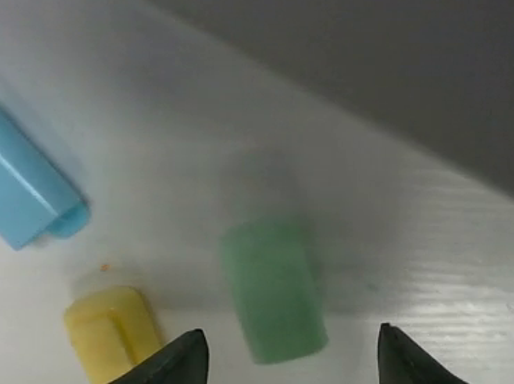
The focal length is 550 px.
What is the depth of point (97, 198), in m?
0.160
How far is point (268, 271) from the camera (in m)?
0.156
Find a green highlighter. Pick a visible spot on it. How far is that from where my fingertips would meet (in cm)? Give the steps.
Where the fingertips would meet: at (291, 339), depth ~ 14.9 cm
Green highlighter: at (267, 265), depth ~ 15.6 cm
Ahead = object depth - fingertip depth = 15.6 - 14.9 = 0.7 cm
Right of the fingertips ~ -0.7 cm
Down from the fingertips ~ -2.0 cm
Straight-line distance = sqrt(ahead**2 + right**2 + down**2) = sqrt(0.7**2 + (-0.7)**2 + (-2.0)**2) = 2.2 cm
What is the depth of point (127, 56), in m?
0.146
